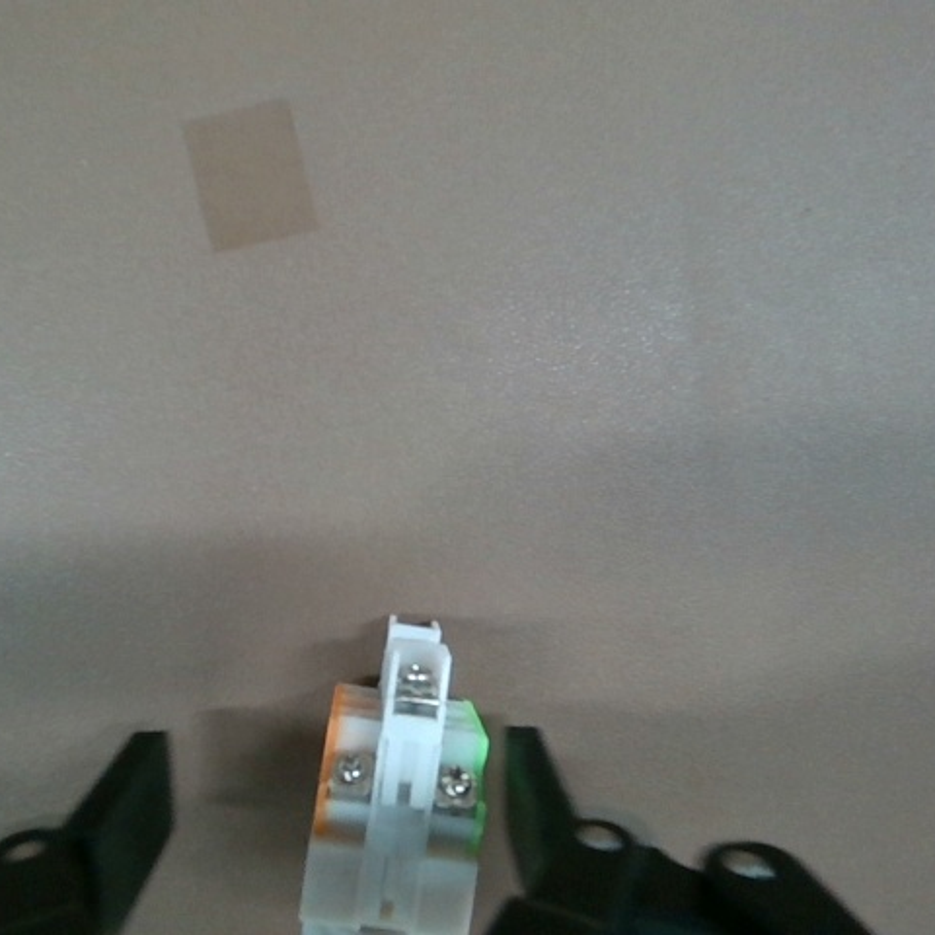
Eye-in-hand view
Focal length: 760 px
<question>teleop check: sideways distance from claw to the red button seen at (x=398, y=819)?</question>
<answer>1.3 cm right, roughly.</answer>
